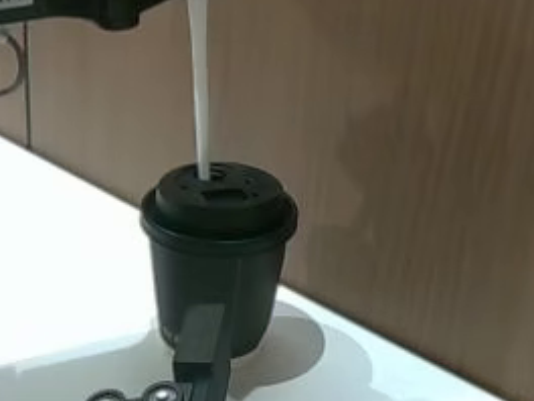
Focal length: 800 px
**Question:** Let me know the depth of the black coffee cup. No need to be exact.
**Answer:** 0.42 m or so.

